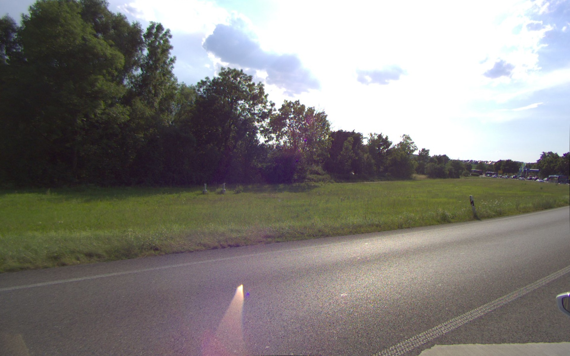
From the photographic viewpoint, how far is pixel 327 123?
158 feet

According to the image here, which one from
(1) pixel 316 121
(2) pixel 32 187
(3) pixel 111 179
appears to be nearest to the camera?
(2) pixel 32 187

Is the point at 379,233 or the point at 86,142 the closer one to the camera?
the point at 379,233

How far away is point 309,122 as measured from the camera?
5155cm

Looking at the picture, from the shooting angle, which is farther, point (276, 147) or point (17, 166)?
point (276, 147)

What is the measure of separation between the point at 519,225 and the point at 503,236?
2930 millimetres

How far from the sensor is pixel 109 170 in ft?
96.5

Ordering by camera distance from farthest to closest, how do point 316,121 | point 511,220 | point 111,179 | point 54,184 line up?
1. point 316,121
2. point 111,179
3. point 54,184
4. point 511,220

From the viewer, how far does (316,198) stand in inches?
884

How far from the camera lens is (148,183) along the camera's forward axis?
30.7 metres

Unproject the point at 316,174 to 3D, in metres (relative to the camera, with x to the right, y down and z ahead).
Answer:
(5.44, -1.00, 53.51)

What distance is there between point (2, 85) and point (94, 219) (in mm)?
23637

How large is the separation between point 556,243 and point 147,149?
32.1 m

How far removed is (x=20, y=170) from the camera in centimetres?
2411

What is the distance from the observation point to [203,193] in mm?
24507

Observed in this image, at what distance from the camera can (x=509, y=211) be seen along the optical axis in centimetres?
1521

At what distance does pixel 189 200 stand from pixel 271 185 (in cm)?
1547

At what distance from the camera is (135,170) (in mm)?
30072

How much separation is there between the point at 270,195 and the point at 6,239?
64.7ft

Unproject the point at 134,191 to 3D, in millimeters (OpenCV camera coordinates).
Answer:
(-12263, 895, 23449)

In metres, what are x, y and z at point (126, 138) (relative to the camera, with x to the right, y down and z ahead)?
(-16.19, -3.98, 29.47)

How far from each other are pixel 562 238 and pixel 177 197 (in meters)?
20.3

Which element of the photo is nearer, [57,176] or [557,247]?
[557,247]
